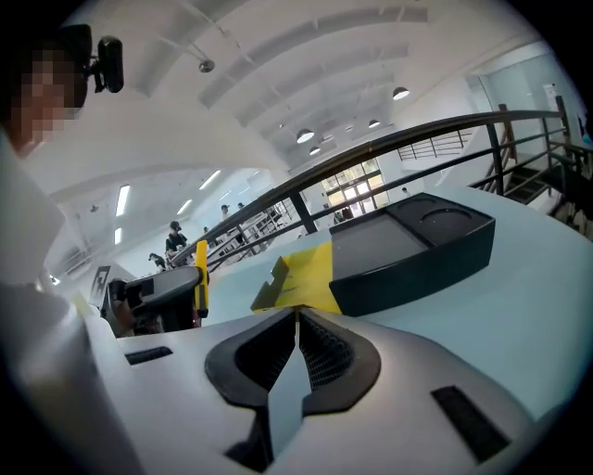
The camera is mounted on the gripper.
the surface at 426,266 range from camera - 140mm
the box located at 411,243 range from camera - 171mm
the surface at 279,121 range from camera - 3833mm
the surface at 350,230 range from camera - 312mm
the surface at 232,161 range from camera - 2834mm
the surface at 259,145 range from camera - 4097mm
